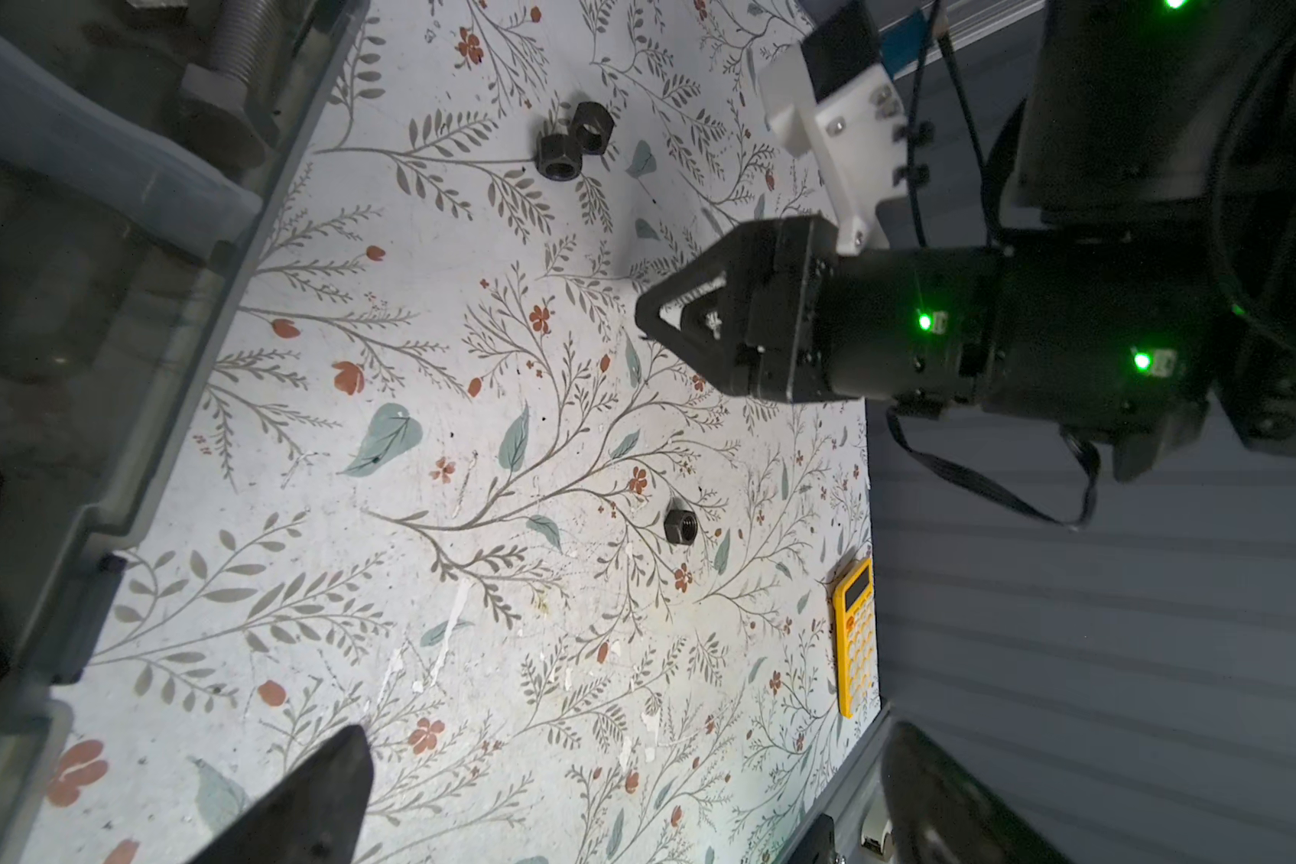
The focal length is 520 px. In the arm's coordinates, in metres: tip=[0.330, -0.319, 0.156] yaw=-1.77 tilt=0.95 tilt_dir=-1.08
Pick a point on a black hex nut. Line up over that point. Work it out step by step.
Black hex nut: pixel (557, 157)
Spot straight below the gripper: (337, 632)
Error right in the picture ≈ 0.081 m
Error up in the picture ≈ 0.197 m
Picture right, in the arm's axes = (cos(yaw), sin(yaw)) = (cos(-1.77), sin(-1.77)) = (-0.198, -0.980)
Picture up, in the arm's axes = (-sin(yaw), cos(yaw)) = (0.980, -0.198)
Move = error right × picture right + error up × picture up = 0.081 × (-0.198, -0.980) + 0.197 × (0.980, -0.198) = (0.177, -0.118) m
New position = tip + move = (0.330, -0.319) + (0.177, -0.118) = (0.507, -0.437) m
Distance to move = √(0.177² + (-0.118)²) = 0.213 m
Lined up before moving (within 0.02 m)? 0.213 ≥ 0.02, so no
